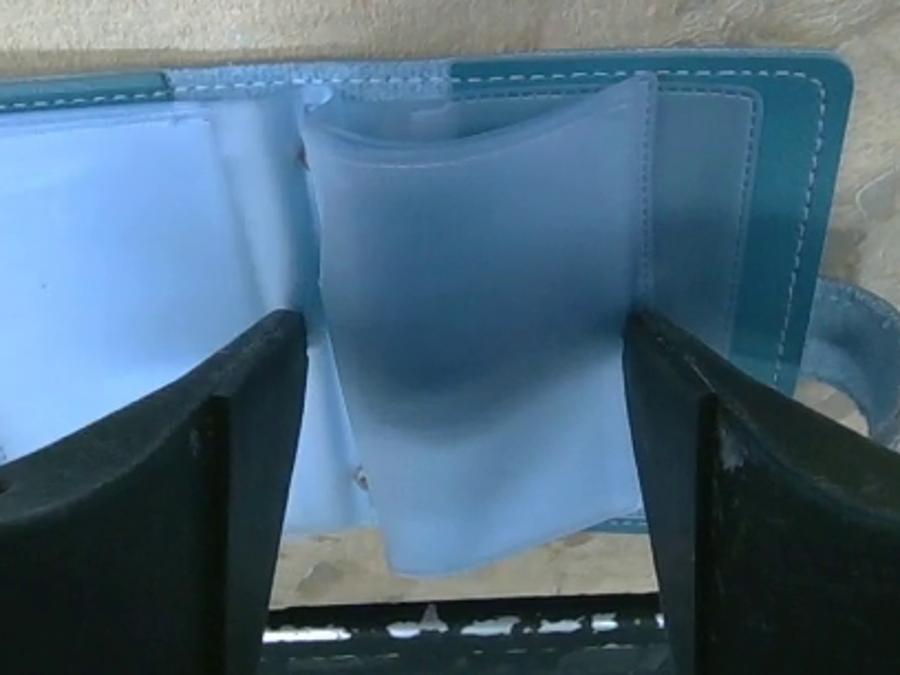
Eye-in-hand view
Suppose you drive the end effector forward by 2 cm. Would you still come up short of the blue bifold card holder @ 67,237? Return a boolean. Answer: False
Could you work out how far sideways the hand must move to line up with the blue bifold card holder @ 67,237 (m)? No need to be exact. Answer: 0.07 m to the left
